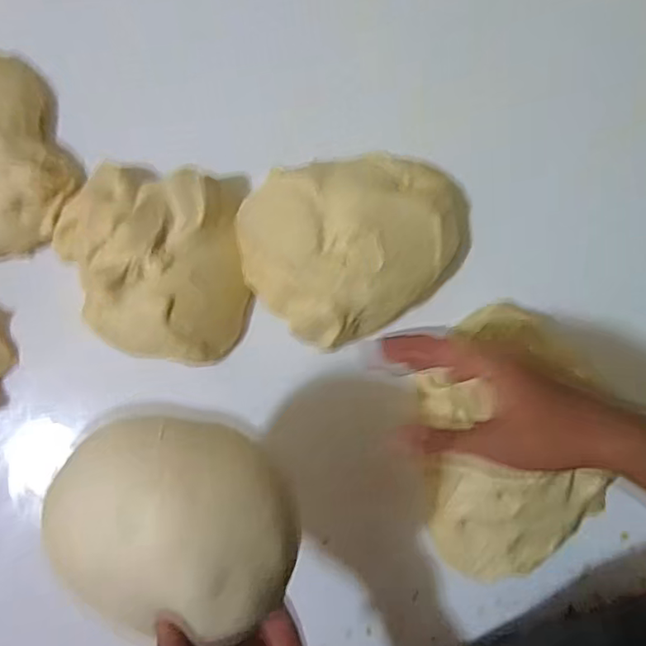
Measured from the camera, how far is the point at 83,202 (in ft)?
1.922

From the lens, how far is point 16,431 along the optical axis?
618 millimetres

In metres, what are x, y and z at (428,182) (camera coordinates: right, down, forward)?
(0.094, -0.125, 0.588)

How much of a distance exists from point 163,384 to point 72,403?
106 mm

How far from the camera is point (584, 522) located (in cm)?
58.4

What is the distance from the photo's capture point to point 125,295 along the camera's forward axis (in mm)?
559

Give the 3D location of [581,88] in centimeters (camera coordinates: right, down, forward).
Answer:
(27.8, -25.0, 72.6)

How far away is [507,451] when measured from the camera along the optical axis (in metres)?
0.379

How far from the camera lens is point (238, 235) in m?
0.589

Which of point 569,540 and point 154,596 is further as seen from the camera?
point 569,540

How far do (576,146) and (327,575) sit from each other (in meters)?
0.564

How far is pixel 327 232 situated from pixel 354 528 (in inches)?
11.43

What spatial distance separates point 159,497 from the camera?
31.7 cm

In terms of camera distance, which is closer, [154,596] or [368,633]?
[154,596]

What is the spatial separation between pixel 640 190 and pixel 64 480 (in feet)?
2.226

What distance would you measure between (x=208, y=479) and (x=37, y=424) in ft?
1.316

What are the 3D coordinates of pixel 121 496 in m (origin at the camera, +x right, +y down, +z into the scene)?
(-0.116, 0.101, 0.319)

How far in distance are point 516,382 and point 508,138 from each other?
48.5 centimetres

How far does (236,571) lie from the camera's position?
0.332 m

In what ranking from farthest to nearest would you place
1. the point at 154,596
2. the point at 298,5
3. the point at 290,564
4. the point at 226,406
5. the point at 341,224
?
the point at 298,5 > the point at 226,406 > the point at 341,224 > the point at 290,564 > the point at 154,596

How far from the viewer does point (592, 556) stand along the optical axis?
0.581 m

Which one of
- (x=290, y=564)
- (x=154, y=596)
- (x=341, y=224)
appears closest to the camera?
(x=154, y=596)

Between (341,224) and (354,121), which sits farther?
(354,121)
